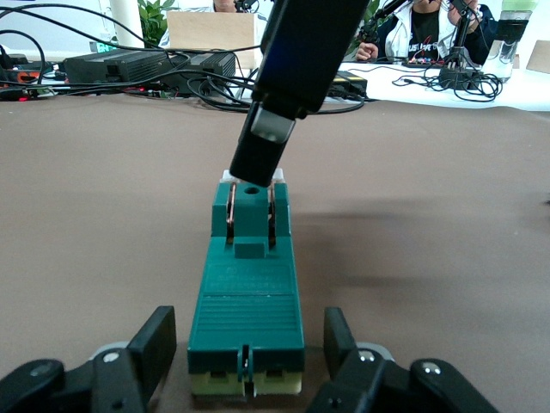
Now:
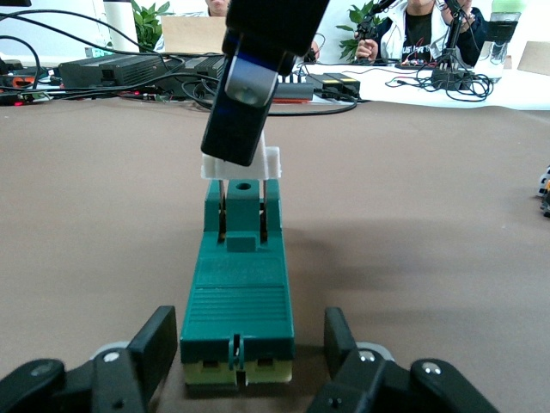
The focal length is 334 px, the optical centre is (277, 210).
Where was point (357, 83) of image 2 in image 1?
[364, 81]
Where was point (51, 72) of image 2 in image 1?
[55, 67]
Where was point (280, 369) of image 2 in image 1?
[289, 381]
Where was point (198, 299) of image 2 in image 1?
[206, 308]
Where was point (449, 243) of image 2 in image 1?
[459, 249]
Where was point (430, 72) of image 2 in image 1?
[437, 71]
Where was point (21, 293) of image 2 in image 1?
[25, 295]
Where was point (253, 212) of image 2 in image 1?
[262, 218]
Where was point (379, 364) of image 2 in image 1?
on the gripper
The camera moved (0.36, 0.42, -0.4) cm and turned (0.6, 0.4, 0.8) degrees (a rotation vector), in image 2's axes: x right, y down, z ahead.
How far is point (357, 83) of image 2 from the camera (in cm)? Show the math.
Match in image 1: (364, 81)
Lens distortion: small
With the camera's turn undone = (364, 81) rotated by (-0.6, -0.4, -0.8) degrees = (359, 84)
Disparity in x = 359 - 357 = 2 px, too small to triangulate
Depth ≈ 70.1 cm
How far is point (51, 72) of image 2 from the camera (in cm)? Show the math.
Match in image 1: (55, 67)
Lens distortion: small
With the camera's turn undone = (55, 67) rotated by (-0.6, -0.4, -0.8) degrees = (51, 74)
Disparity in y = 74 - 72 = 2 px, too small to triangulate
Depth ≈ 84.5 cm
